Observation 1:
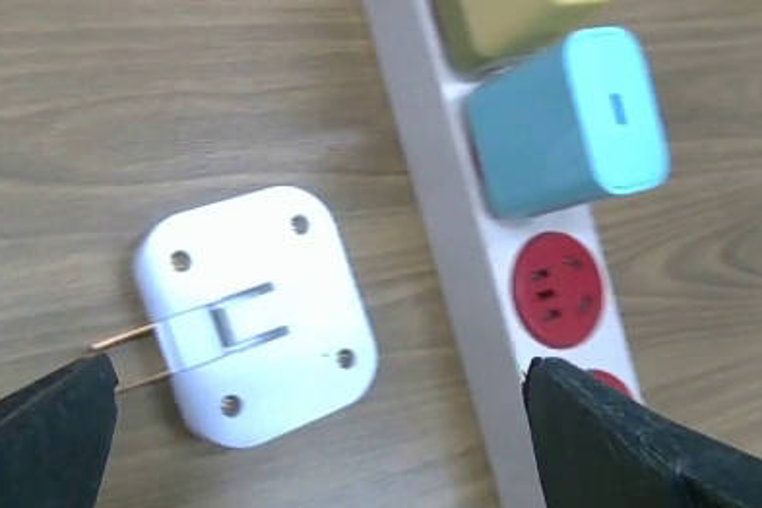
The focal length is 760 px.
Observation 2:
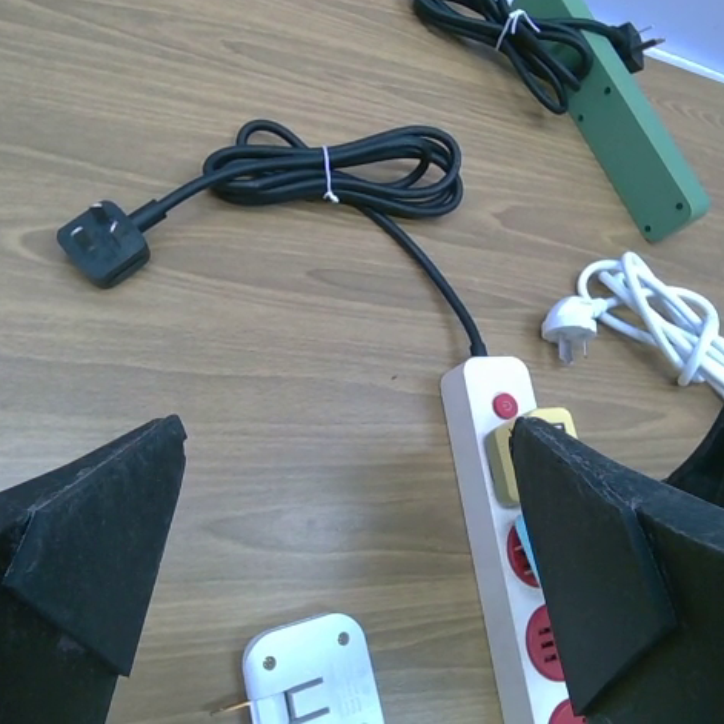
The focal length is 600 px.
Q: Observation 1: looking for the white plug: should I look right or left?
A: Left
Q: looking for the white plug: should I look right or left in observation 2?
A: Right
